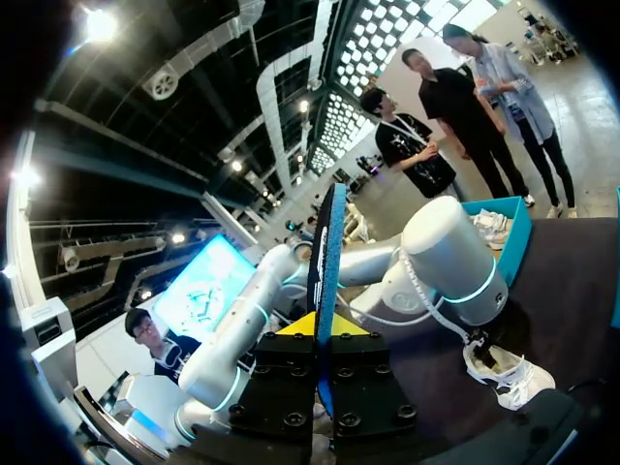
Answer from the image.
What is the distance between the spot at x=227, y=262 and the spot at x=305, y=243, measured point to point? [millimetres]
Around 1732 millimetres.
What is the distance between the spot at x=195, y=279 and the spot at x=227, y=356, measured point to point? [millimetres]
Around 1596 millimetres.
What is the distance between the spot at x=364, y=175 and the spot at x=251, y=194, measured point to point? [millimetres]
Around 4311 millimetres.
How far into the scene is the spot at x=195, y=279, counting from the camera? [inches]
It's roughly 61.9 inches from the lens.
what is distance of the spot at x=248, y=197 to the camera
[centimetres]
It's about 726.2 centimetres away.
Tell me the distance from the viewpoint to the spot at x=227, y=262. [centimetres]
Maybe 175.7 centimetres.
